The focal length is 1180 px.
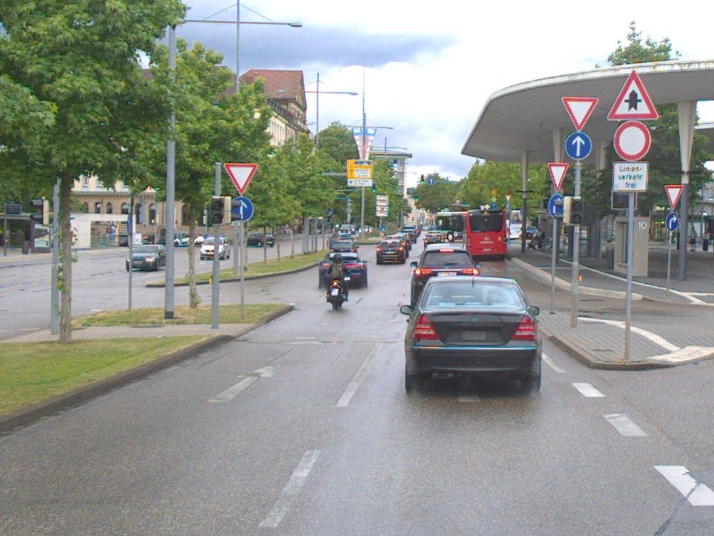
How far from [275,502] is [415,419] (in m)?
4.01

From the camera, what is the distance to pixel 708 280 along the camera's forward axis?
45.7 m

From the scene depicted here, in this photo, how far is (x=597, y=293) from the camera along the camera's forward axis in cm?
3998

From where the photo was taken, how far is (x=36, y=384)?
47.5 ft

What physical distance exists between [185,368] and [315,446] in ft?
26.1

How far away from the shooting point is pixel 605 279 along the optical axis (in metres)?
47.0

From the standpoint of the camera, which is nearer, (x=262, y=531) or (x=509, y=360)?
(x=262, y=531)

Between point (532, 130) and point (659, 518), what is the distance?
59604 millimetres

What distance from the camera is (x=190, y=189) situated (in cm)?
3150

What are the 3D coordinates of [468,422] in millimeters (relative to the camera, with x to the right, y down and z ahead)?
(1130, 1481, 11835)

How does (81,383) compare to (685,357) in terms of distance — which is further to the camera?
(685,357)

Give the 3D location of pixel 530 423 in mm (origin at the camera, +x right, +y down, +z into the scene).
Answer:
(1736, 1477, 11619)

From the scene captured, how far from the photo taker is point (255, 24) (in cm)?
5988

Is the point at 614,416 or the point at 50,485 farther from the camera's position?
the point at 614,416

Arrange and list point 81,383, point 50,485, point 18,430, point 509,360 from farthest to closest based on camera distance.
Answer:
point 81,383, point 509,360, point 18,430, point 50,485

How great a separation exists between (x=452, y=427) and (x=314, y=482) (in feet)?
9.00

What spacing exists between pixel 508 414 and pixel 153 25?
35.5 ft

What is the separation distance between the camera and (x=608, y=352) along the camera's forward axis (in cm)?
1882

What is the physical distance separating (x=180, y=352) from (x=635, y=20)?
45.3 metres

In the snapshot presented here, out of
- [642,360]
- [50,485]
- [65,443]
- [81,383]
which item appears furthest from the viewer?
[642,360]

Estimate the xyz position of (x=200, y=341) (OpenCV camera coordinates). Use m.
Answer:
(-2.90, 1.31, 22.34)

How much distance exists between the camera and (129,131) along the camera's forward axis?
2042 centimetres

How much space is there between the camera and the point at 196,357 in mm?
19904
